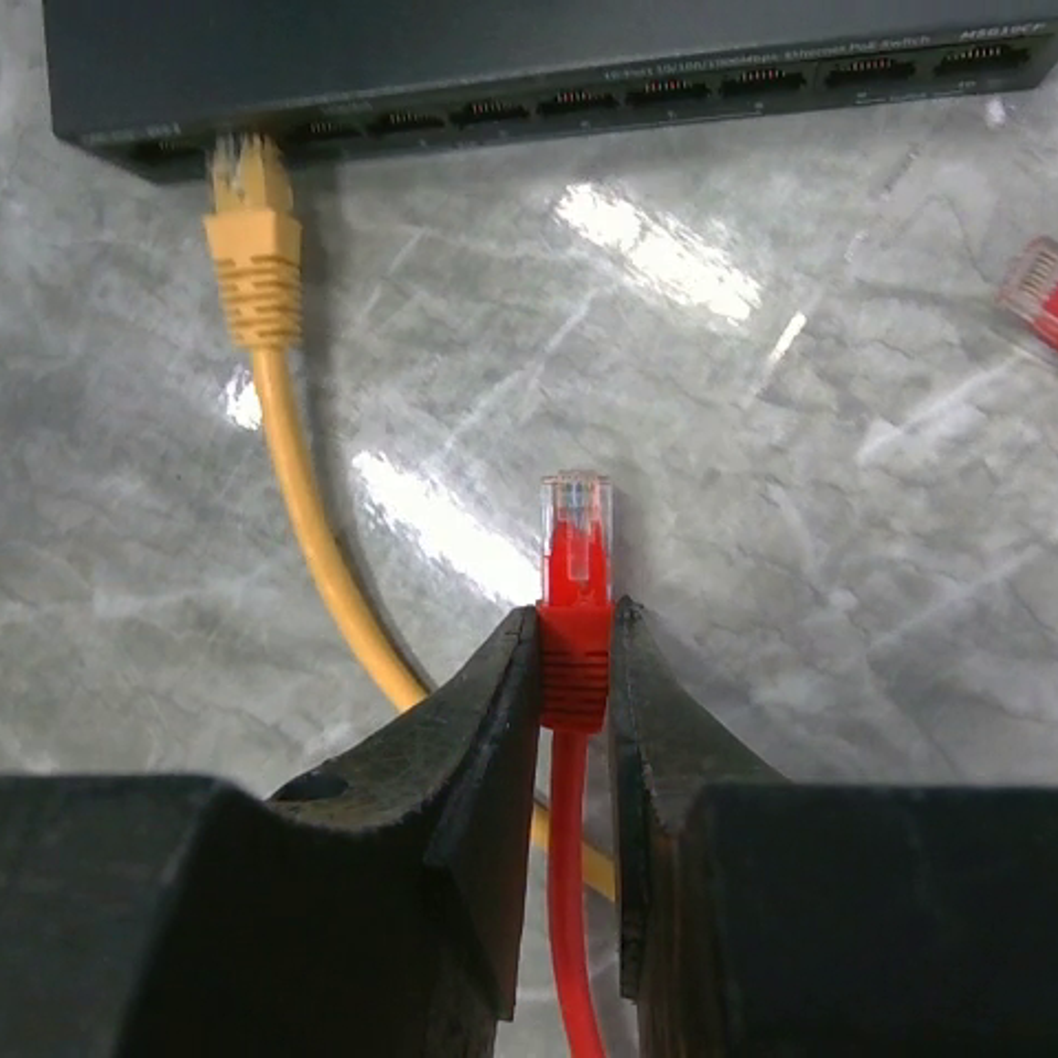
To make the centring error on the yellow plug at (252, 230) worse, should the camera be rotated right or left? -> Right.
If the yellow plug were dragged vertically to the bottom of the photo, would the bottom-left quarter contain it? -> Yes.
